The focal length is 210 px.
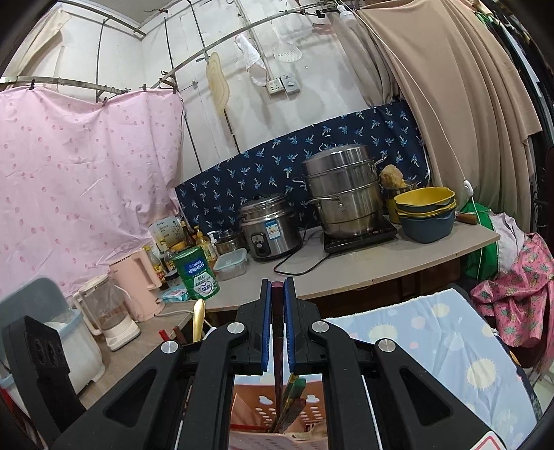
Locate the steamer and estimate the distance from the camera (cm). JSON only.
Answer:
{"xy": [341, 194], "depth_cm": 69.1}

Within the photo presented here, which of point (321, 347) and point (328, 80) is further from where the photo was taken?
point (328, 80)

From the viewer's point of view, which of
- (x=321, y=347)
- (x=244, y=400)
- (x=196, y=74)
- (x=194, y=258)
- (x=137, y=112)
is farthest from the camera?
(x=196, y=74)

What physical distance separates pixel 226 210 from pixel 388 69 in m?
1.21

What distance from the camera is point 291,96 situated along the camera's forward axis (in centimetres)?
104.5

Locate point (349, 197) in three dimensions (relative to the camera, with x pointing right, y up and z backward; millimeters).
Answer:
(241, 120, -691)

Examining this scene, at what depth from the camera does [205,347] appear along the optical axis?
0.214 ft

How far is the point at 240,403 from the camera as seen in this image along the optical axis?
205 mm

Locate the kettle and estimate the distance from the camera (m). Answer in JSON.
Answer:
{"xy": [135, 286], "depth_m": 0.609}

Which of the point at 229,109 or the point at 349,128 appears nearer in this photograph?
the point at 349,128

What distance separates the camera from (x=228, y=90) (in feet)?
2.71

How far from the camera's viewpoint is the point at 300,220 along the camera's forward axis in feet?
3.83

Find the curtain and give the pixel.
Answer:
[83,180]

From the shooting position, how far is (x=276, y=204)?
0.89 metres

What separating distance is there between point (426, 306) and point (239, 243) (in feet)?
3.01

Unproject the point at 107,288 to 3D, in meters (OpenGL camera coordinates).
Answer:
(-0.646, -0.211, -0.603)

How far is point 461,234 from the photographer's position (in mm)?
528

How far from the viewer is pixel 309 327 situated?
0.259 ft

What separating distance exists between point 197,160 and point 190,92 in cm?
49.1

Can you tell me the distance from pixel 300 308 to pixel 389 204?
0.88m
